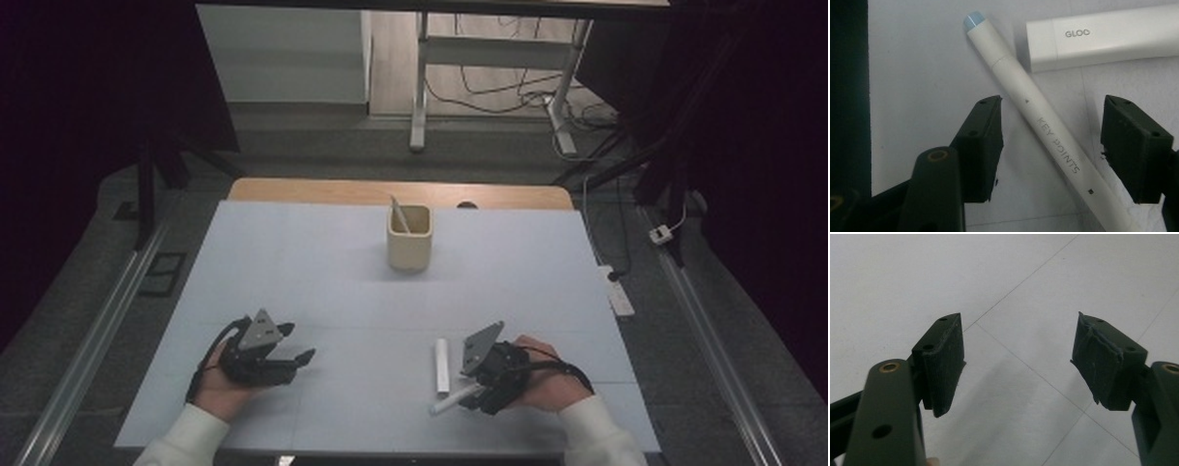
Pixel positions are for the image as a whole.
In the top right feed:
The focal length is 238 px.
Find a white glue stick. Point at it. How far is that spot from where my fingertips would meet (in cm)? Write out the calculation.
Where the fingertips would meet: pixel (1050, 114), depth ≈ 11.2 cm
White glue stick: pixel (1133, 33), depth ≈ 10.2 cm
Ahead = object depth - fingertip depth = 10.2 - 11.2 = -1.0 cm
Right of the fingertips ≈ 3.5 cm
Down from the fingertips ≈ -3.6 cm
Straight-line distance = sqrt(ahead^2 + right^2 + down^2) = sqrt((-1.0)^2 + 3.5^2 + (-3.6)^2) = 5.1 cm
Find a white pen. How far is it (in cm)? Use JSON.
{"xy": [1046, 129], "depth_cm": 10.4}
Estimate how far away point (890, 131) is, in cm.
11.9
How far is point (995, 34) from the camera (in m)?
0.114
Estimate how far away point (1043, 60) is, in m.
0.103
